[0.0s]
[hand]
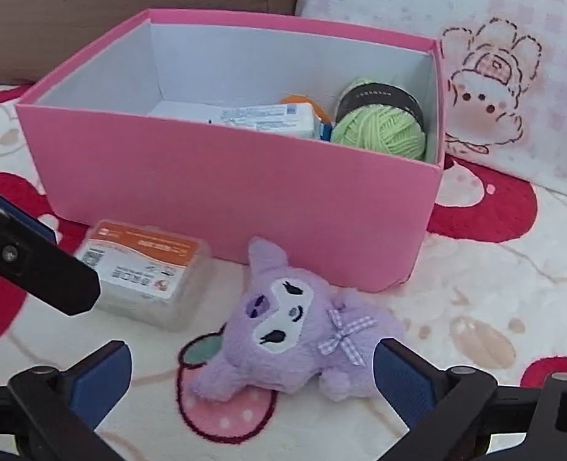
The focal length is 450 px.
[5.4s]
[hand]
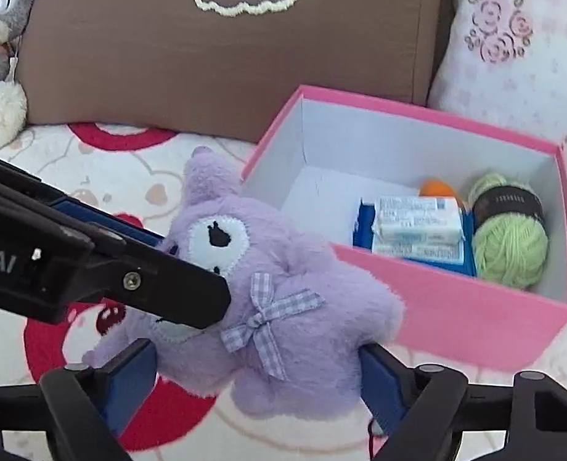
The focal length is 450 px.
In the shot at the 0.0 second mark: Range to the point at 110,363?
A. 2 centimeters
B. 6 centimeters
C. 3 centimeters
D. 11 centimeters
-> D
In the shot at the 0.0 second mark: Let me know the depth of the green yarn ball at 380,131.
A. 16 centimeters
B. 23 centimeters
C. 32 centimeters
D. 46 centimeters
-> C
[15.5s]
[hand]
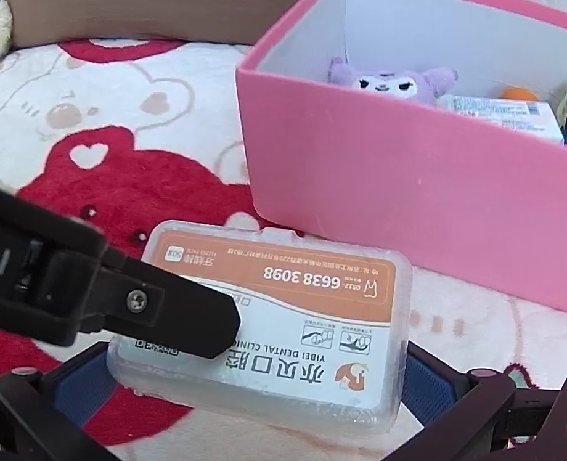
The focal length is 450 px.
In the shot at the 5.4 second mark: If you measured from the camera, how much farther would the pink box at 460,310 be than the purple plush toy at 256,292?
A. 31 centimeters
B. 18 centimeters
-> B
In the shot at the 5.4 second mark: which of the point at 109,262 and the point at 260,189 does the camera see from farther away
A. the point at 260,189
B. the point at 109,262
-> A
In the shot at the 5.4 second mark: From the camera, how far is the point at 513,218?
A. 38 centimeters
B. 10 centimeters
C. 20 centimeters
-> A
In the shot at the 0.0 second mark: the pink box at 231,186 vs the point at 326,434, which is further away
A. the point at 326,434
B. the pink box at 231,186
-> B
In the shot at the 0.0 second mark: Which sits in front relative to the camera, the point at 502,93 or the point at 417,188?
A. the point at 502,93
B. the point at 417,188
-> B
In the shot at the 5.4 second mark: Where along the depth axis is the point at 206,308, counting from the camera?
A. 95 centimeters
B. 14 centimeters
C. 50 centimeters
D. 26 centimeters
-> B
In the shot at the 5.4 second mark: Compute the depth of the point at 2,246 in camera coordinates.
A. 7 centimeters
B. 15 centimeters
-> A
